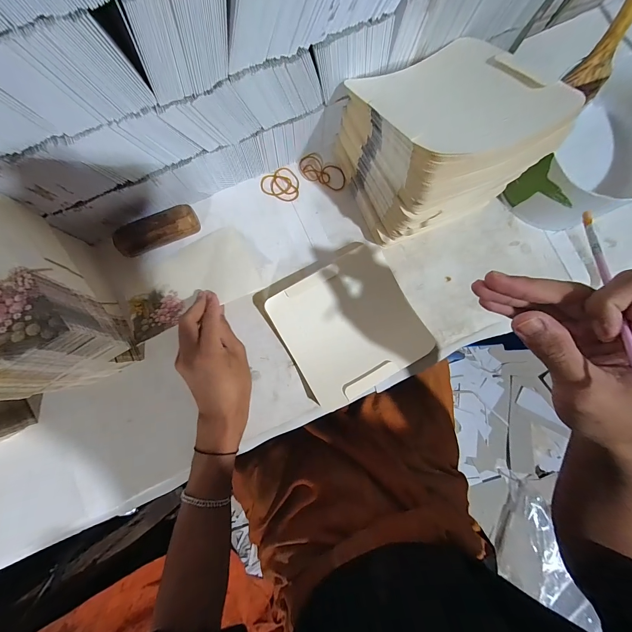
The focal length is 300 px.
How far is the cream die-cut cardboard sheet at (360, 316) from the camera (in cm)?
38.6
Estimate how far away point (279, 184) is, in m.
0.413
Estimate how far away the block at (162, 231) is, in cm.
37.7
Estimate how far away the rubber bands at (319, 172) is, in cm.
42.0
